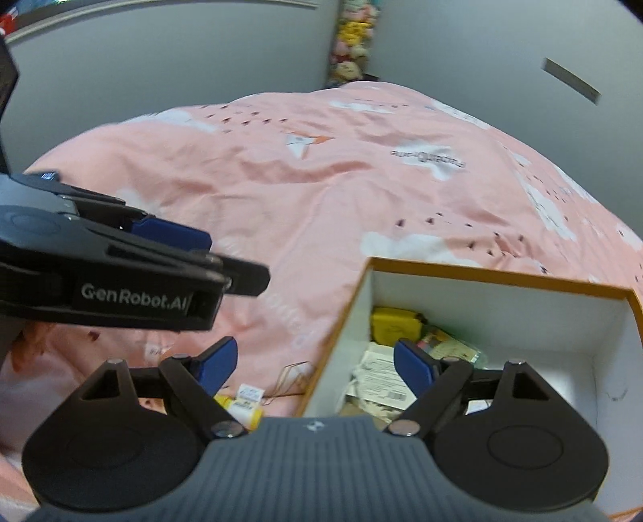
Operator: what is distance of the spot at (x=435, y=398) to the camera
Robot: 0.068 metres
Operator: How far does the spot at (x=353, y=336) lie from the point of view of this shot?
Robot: 0.264 metres
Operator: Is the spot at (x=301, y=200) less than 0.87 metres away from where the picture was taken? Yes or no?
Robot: Yes
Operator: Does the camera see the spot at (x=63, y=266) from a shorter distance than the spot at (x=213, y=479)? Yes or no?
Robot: No
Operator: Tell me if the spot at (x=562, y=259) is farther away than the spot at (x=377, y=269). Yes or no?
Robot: Yes
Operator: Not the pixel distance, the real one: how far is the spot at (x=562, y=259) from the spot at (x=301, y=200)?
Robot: 0.533 metres
